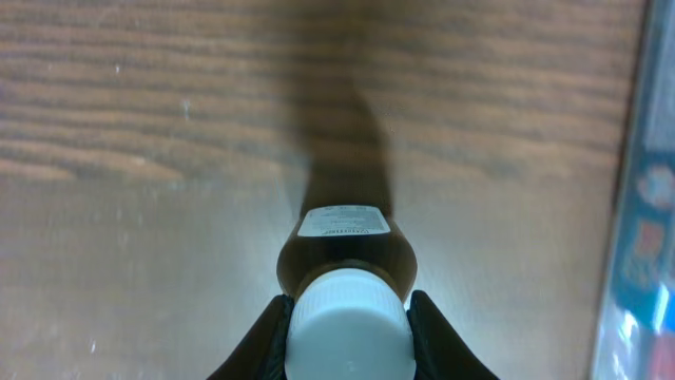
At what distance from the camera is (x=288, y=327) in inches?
3.24

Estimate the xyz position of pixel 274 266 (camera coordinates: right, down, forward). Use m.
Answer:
(-0.037, 0.042, 0.192)

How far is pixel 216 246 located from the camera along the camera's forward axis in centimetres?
19.0

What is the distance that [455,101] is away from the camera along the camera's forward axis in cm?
17.5

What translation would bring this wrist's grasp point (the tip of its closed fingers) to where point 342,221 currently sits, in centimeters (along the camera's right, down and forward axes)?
(0.2, -2.3, 3.1)

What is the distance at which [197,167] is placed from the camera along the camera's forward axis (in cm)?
18.3

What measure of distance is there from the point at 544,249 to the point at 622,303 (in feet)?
0.153

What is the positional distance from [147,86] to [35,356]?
0.177m

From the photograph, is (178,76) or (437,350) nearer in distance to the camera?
(437,350)

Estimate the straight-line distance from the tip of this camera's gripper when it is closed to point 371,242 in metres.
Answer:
0.025

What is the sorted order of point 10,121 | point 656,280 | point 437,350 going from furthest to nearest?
point 10,121 > point 656,280 > point 437,350

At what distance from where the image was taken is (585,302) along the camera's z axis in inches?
7.56

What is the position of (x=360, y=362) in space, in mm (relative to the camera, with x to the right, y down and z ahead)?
(4, 37, 73)

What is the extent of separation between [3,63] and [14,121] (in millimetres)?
29

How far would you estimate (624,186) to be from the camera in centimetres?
17.8

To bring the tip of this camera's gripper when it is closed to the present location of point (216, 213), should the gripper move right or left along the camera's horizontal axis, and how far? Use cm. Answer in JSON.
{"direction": "left", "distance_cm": 6.7}

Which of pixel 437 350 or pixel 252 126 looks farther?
pixel 252 126

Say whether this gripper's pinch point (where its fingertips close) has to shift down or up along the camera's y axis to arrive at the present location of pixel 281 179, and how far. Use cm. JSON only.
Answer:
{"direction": "up", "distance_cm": 4.0}

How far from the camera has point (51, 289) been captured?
19.7cm

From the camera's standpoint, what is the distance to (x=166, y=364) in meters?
0.204

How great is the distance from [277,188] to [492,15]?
138 mm

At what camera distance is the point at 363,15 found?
16.8 centimetres

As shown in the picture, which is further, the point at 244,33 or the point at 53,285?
the point at 53,285

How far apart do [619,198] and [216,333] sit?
0.775 ft

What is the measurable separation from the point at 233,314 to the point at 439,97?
165 mm

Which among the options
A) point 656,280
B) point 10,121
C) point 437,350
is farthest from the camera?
point 10,121

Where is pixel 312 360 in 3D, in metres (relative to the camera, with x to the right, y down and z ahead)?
(-0.006, 0.037, 0.074)
